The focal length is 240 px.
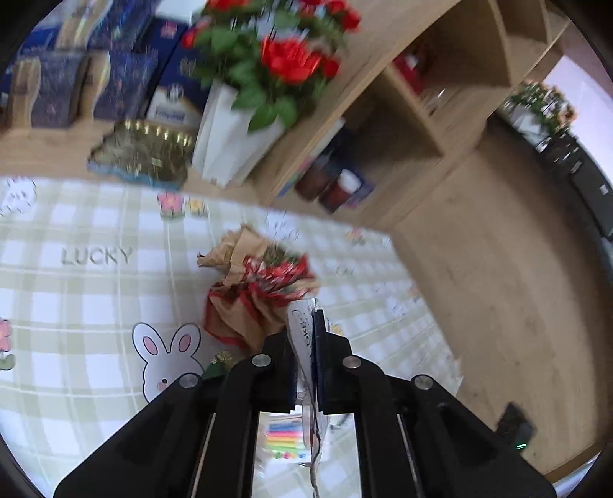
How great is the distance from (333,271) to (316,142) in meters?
0.24

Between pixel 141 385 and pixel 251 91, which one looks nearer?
pixel 141 385

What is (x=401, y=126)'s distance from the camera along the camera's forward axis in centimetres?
67.0

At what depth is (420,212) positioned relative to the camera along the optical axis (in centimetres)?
75.1

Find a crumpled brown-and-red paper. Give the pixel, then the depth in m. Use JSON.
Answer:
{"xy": [257, 295], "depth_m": 0.219}

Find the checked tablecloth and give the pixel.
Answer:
(96,299)

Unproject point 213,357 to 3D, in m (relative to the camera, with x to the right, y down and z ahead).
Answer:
(-0.093, 0.105, 0.212)

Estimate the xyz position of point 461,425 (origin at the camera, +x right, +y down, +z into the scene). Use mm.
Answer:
(45, 49, 43)

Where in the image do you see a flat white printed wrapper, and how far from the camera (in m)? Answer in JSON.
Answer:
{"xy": [301, 326], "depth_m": 0.105}

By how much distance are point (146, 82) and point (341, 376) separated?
57.3 cm

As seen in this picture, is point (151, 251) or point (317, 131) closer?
point (151, 251)

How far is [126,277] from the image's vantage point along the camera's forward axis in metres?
0.20

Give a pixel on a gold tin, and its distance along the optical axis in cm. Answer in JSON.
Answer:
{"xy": [142, 153], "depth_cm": 34.4}

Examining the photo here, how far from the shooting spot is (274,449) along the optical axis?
17.0 centimetres

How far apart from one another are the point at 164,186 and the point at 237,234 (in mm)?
205

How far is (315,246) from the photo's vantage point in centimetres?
45.7

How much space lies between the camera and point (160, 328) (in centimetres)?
19.4

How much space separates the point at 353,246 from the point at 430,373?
36.3 centimetres

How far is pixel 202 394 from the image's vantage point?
66mm

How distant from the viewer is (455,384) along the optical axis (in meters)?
0.48

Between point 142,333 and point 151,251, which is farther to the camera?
point 151,251
